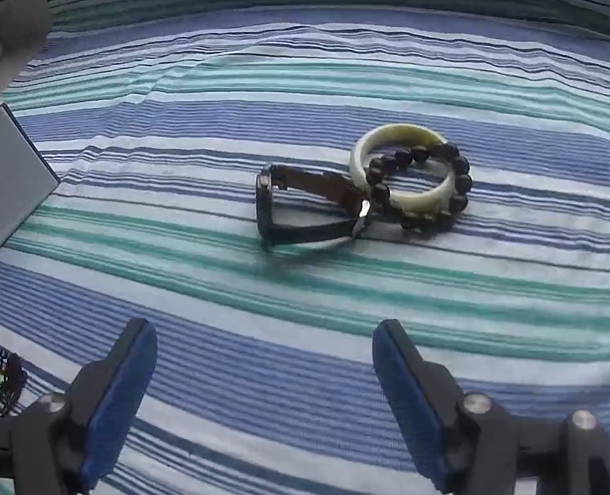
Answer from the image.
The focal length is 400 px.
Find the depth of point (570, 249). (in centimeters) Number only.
21.4
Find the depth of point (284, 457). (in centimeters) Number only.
17.6
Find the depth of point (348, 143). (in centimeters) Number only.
28.6
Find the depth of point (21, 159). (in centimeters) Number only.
26.7
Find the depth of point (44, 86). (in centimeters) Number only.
43.6
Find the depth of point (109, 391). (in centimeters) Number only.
7.9
